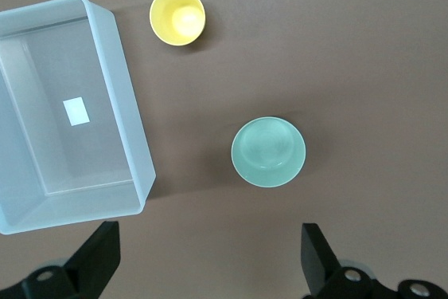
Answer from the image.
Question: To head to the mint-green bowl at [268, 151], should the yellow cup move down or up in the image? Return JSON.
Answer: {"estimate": "down"}

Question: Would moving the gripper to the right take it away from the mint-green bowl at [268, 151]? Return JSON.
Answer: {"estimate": false}

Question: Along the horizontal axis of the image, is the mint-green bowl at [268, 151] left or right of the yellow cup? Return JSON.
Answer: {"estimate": "right"}

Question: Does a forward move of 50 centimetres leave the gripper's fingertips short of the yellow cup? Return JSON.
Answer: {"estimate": false}

